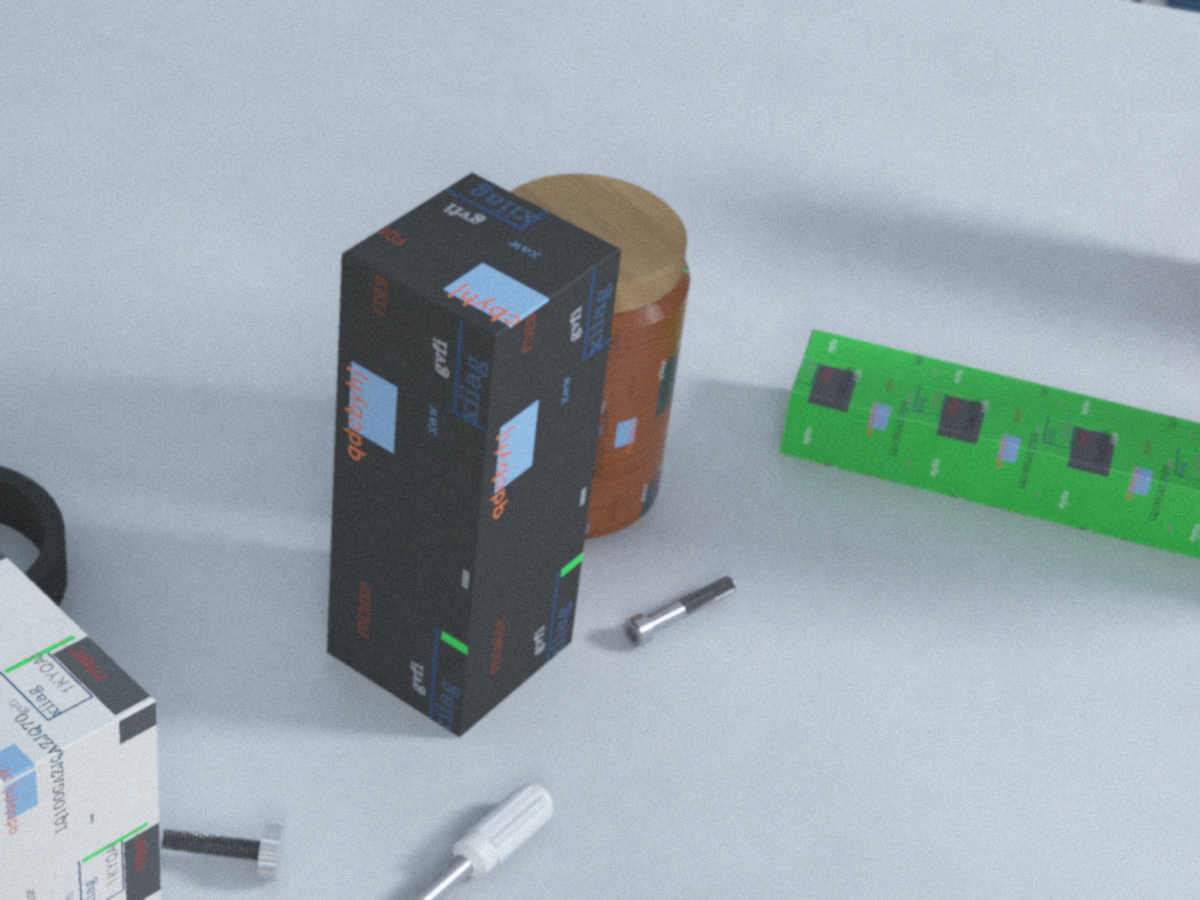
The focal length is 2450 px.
From where the picture was taken, the surface at (115, 629) is about 94.8 centimeters away.
The surface at (928, 374) lies at roughly 106.4 centimeters from the camera.
The bolt at (233, 847) appears at a camera distance of 85.6 centimeters.
In camera coordinates, the box at (465, 446) has a depth of 83.6 centimeters.
